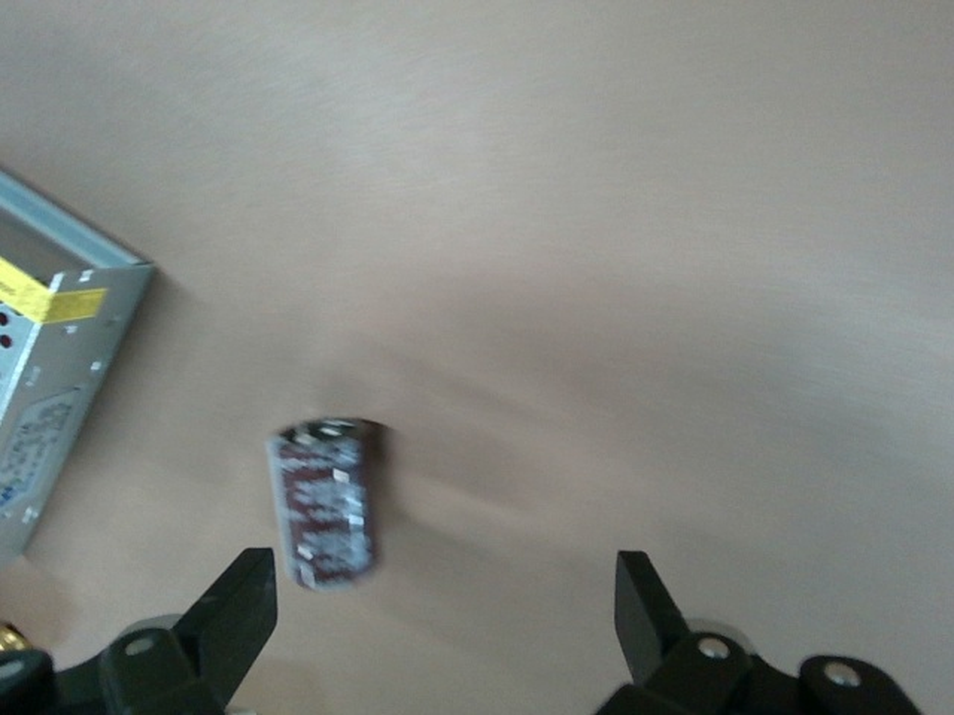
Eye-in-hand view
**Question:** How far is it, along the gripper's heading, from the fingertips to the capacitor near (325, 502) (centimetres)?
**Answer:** 0.7 cm.

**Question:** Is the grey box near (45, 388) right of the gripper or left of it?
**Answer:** Left.

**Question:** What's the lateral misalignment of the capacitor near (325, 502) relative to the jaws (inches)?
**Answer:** 1.4 in to the left.

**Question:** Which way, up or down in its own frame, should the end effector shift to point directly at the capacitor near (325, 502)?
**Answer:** Up.

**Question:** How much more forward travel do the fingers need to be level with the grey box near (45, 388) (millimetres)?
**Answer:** 12 mm.

